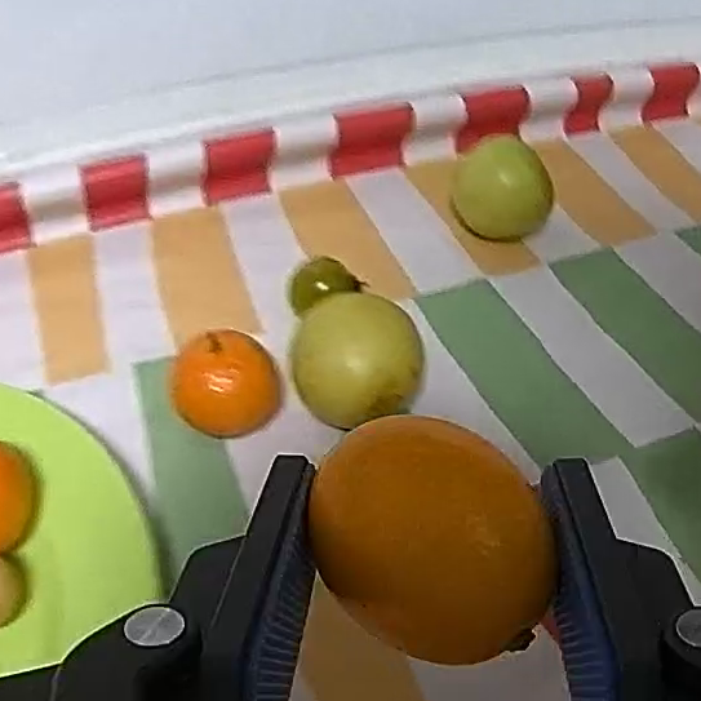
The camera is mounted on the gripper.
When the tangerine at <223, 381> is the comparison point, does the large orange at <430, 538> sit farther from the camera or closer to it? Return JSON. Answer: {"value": "closer"}
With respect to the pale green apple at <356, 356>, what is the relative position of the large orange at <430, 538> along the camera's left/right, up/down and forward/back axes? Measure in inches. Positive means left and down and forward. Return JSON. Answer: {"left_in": -1.0, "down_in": 0.3, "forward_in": -6.9}
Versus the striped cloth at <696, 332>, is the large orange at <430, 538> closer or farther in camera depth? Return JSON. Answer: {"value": "closer"}
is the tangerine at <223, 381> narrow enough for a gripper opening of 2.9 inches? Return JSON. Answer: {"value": true}
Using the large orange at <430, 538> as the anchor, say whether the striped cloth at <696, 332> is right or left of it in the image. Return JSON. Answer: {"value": "right"}
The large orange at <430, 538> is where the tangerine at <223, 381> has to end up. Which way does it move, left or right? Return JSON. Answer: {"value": "right"}
